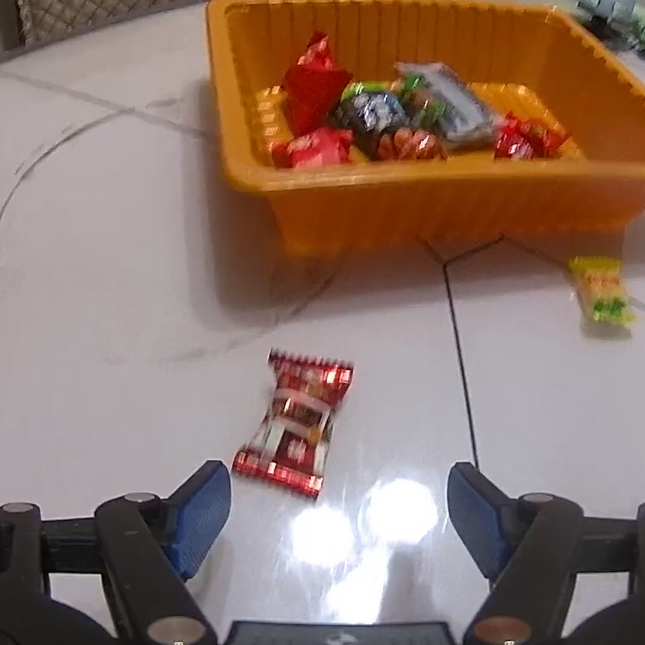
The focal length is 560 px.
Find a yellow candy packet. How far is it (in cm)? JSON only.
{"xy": [597, 273], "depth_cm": 27.6}
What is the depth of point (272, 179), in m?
0.207
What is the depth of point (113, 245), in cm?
27.6
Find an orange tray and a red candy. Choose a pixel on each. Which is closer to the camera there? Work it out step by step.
Orange tray: at (531, 61), depth ≈ 38.7 cm
Red candy: at (286, 452), depth ≈ 20.7 cm
Comparison: 20.7 < 38.7
Closer to the camera: red candy
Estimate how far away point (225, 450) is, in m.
0.218
